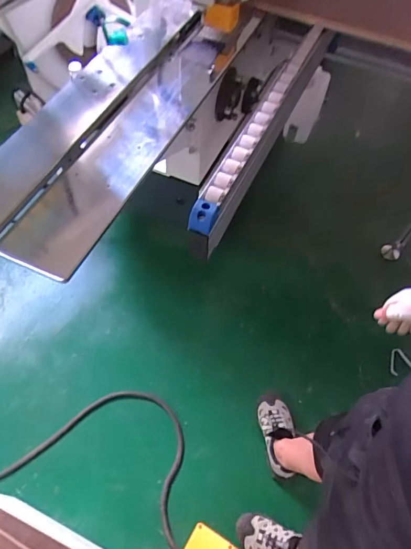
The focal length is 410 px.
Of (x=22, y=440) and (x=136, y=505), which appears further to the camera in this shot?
(x=22, y=440)

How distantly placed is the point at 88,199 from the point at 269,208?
78.9 centimetres

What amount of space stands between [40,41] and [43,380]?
1376 millimetres

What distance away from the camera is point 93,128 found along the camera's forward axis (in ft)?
2.656

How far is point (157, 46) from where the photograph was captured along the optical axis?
3.338 feet

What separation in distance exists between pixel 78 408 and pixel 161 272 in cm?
61.4

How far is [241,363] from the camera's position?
1562 mm

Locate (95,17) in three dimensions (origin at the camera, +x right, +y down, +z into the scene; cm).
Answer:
(-48.2, -112.9, 181.5)

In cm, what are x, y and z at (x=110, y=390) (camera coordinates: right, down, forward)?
(-34.5, 41.9, 149.9)

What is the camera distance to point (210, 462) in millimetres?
1448

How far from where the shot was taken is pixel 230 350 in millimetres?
1569

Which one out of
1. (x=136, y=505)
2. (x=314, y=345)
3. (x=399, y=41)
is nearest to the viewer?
(x=399, y=41)

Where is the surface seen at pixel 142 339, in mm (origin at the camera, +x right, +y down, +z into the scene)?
(-232, 240, 1530)

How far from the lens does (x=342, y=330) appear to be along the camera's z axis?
1.625 meters

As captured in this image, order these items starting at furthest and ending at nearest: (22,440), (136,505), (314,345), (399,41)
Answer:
(314,345), (22,440), (136,505), (399,41)

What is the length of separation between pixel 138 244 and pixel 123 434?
721 millimetres

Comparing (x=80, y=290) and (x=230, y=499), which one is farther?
(x=80, y=290)

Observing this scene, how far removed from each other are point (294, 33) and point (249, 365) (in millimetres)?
1187

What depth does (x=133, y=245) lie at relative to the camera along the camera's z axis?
5.486 feet

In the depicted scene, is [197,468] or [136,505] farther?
[197,468]

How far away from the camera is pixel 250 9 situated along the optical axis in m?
1.074

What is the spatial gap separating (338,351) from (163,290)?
714 mm

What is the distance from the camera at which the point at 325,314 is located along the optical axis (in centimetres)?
164.5
